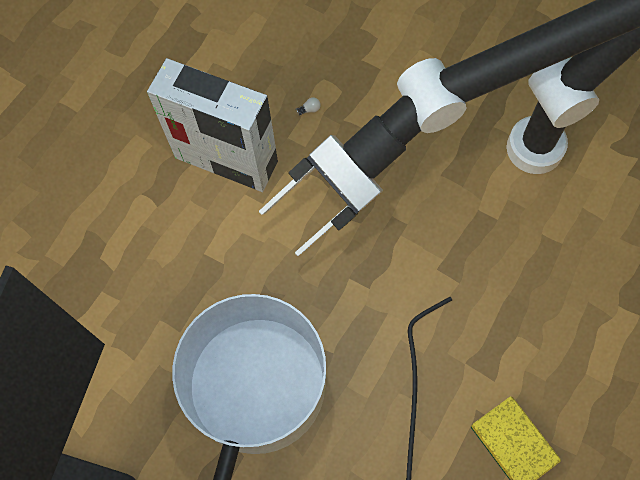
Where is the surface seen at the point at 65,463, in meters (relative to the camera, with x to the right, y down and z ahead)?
(-0.351, 0.308, 1.099)

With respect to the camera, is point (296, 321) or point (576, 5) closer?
point (296, 321)

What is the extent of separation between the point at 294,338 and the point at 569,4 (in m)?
0.741

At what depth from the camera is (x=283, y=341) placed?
1158 mm

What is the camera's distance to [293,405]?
1.126 meters

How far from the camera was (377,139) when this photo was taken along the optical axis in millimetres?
1058

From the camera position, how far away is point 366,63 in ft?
4.350

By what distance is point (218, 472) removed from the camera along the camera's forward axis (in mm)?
984

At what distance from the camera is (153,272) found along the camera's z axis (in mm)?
1205

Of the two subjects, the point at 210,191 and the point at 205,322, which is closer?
the point at 205,322

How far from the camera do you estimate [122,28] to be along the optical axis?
1.361 m

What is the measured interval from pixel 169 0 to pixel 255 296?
60.6 cm

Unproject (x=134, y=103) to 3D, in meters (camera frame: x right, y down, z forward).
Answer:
(-0.305, -0.224, 1.309)

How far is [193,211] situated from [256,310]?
0.211 metres

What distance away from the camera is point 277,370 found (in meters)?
1.144

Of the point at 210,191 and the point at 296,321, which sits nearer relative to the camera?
the point at 296,321

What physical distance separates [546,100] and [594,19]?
0.474 ft
